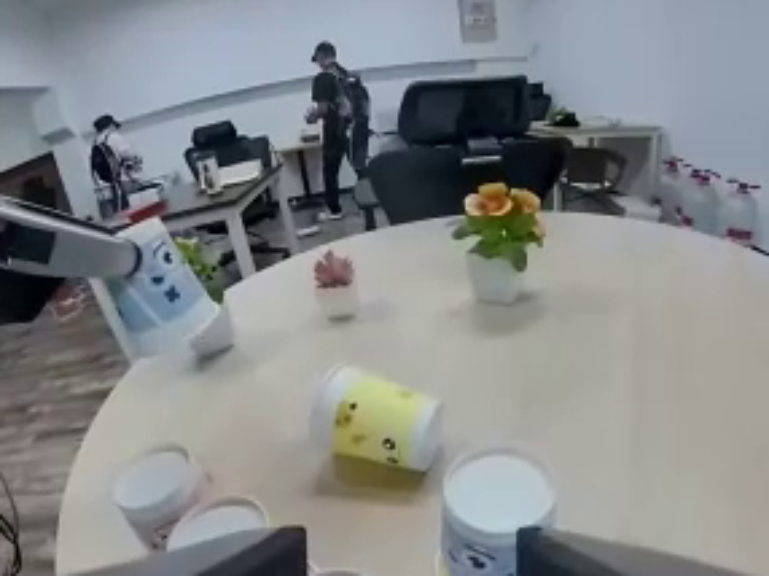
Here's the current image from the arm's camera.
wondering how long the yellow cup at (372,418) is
3.5 inches
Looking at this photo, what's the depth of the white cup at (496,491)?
7.1 inches
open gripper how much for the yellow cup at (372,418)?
2.3 inches
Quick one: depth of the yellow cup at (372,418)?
10.9 inches
